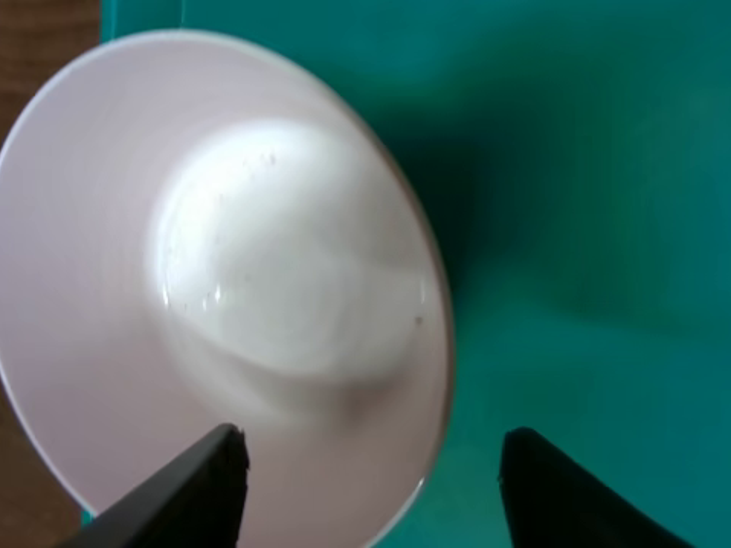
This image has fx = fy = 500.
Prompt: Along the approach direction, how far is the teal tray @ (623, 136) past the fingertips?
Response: Roughly 4.7 cm.

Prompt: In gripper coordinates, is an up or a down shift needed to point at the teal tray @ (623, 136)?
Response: Up.

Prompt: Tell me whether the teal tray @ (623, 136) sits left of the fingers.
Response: No.

